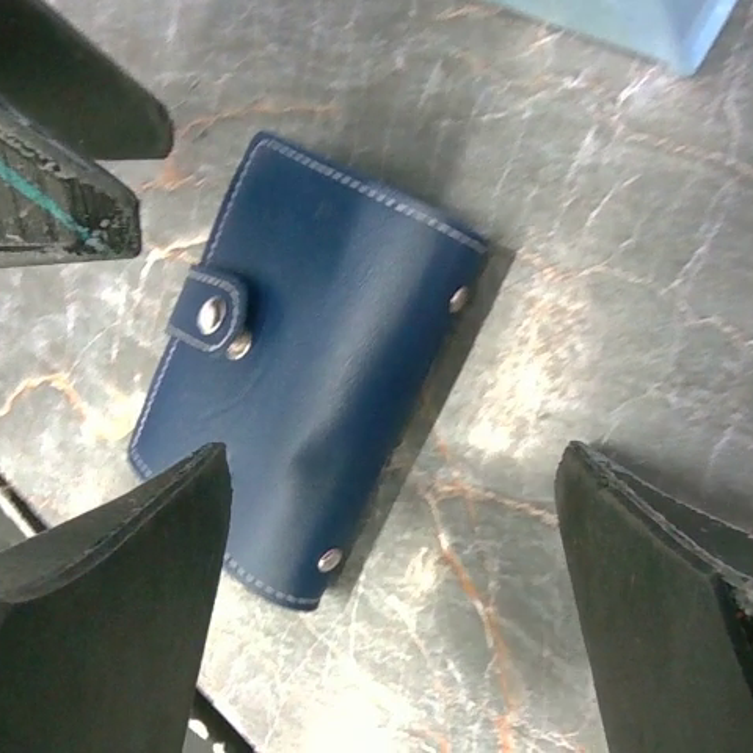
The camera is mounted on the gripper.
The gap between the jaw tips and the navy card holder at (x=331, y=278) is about 4.8 centimetres.
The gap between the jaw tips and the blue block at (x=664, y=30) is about 11.1 centimetres.
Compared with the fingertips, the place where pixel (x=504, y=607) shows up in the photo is lower.
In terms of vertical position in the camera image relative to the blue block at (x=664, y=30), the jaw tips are further down.
